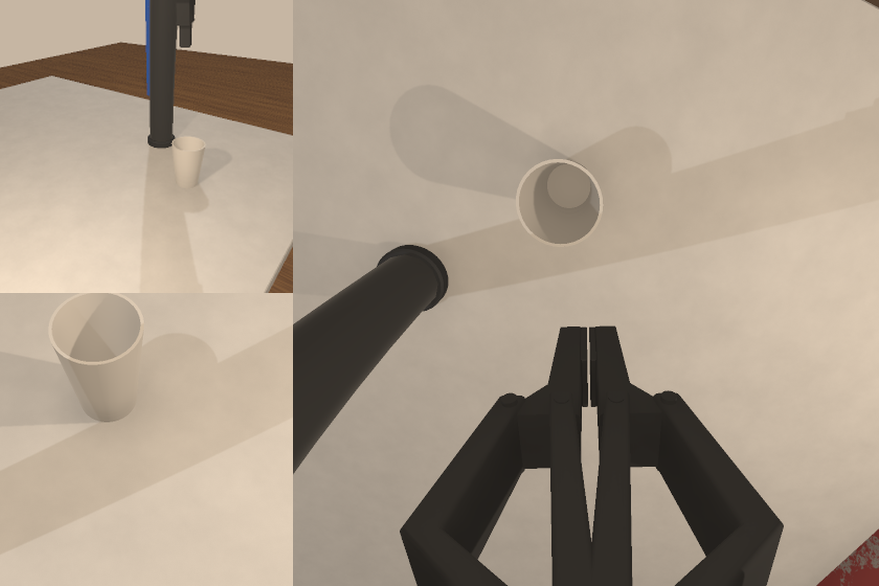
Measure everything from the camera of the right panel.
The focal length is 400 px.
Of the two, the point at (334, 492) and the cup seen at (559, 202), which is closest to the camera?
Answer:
the cup seen at (559, 202)
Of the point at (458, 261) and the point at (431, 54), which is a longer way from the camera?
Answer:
the point at (458, 261)
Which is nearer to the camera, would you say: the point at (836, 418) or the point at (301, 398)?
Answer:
the point at (301, 398)
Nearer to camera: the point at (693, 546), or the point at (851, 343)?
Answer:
the point at (851, 343)
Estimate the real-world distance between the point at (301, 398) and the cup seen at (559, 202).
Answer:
32.5 cm
